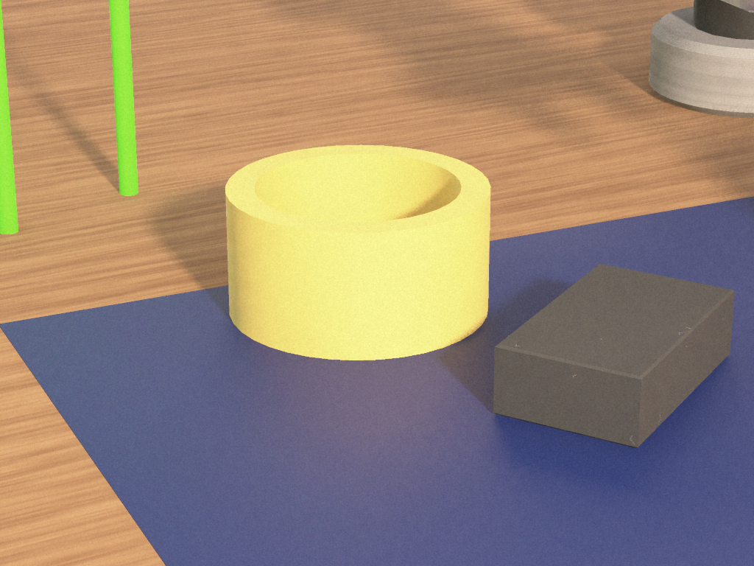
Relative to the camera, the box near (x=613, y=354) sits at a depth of 624 mm.
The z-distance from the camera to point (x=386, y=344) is 681 mm.
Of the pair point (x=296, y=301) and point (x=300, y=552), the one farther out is point (x=296, y=301).
